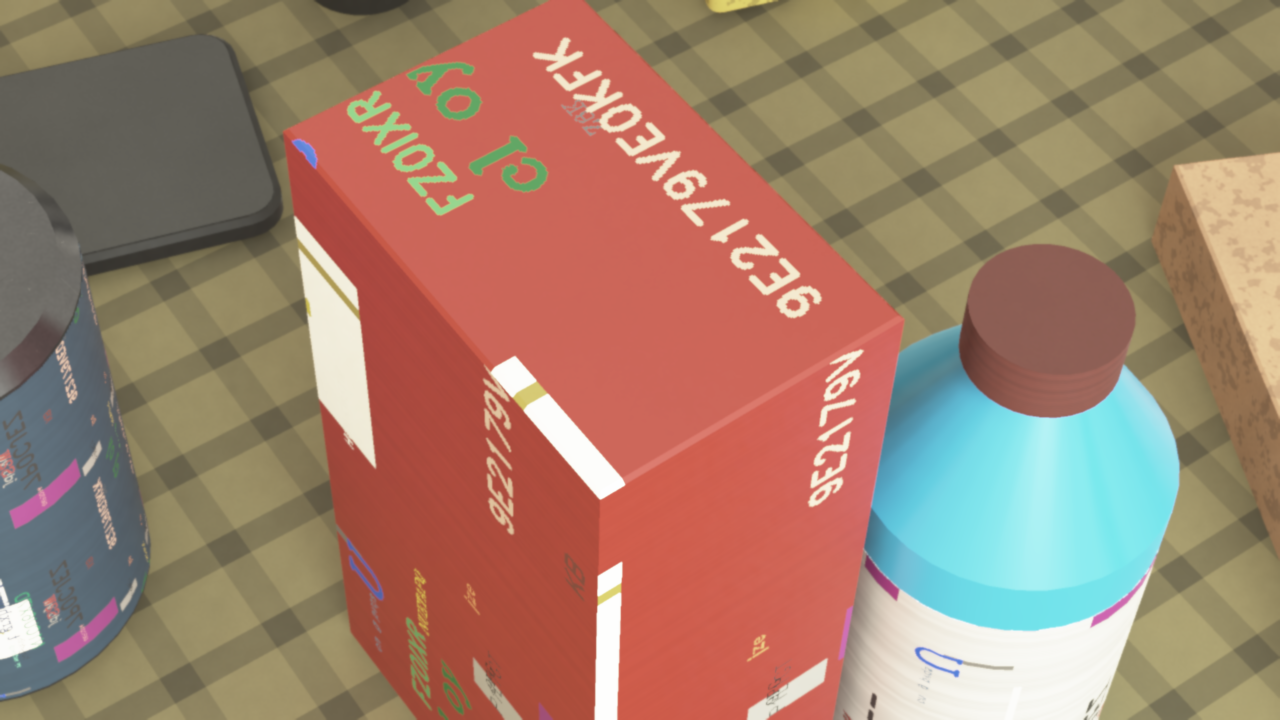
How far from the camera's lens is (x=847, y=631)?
479 millimetres

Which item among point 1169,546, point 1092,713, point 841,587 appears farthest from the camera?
point 1169,546

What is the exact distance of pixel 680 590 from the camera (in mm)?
418

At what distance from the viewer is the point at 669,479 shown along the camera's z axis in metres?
0.39

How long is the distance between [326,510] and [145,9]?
17.9cm

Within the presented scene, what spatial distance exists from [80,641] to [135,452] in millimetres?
63

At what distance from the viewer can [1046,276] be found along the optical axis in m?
0.44

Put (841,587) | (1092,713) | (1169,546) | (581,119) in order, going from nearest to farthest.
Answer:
(581,119), (841,587), (1092,713), (1169,546)

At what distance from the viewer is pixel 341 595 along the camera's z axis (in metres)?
0.56

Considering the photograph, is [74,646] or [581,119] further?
[74,646]

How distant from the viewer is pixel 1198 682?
55.5cm

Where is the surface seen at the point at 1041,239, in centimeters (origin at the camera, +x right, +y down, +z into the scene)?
(10.5, -3.2, 63.5)

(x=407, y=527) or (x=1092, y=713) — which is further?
(x=1092, y=713)

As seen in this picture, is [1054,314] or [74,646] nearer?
[1054,314]

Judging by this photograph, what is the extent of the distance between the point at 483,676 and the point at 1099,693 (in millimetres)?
128

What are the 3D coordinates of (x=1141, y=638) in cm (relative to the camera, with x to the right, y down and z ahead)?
(11.6, 6.5, 56.2)

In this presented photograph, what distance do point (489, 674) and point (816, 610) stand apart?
66mm

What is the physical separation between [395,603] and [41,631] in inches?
3.15

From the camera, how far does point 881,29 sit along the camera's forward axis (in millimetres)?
680

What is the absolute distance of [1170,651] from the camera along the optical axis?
1.836ft

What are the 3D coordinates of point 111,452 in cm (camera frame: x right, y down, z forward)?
(-11.3, 2.0, 51.6)

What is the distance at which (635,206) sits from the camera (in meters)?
0.41

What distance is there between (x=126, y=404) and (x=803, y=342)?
251 millimetres
